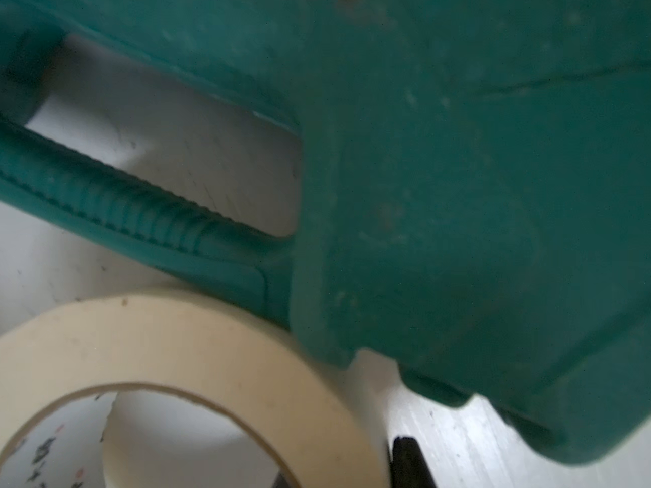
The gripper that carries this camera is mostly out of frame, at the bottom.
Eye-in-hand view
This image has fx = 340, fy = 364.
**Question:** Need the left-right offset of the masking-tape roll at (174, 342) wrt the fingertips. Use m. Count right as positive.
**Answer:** -0.039

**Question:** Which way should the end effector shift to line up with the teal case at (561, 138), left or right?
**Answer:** right

